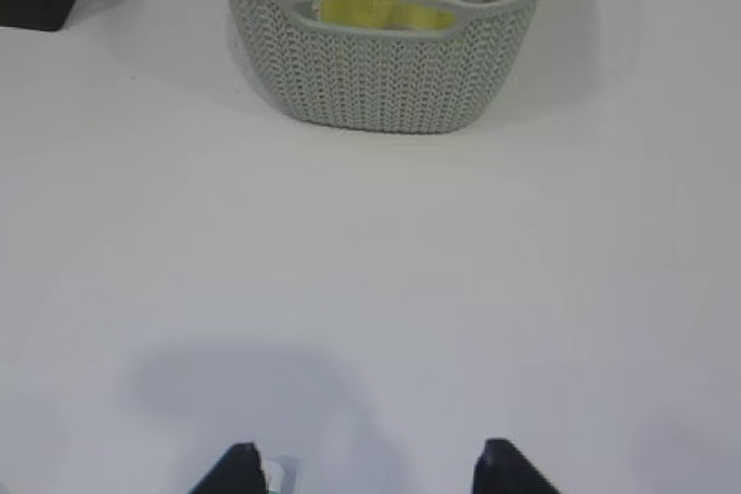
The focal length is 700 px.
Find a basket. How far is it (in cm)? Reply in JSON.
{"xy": [364, 79], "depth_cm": 33.5}
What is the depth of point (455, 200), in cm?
35.9
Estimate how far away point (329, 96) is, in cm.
35.3
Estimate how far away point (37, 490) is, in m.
0.286
